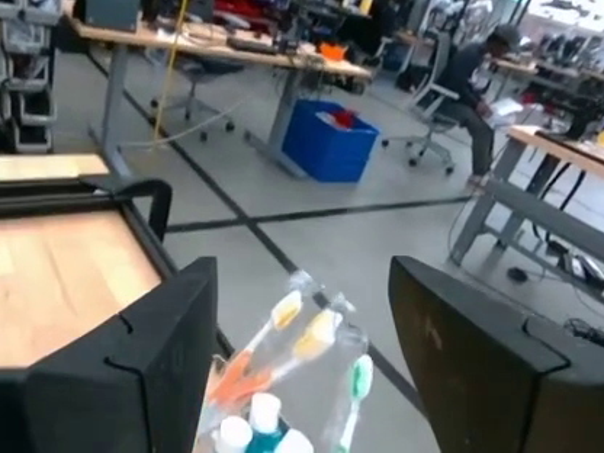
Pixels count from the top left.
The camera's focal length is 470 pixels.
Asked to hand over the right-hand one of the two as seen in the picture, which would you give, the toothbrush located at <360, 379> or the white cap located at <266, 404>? the toothbrush
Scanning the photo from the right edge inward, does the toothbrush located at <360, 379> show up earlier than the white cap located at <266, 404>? yes
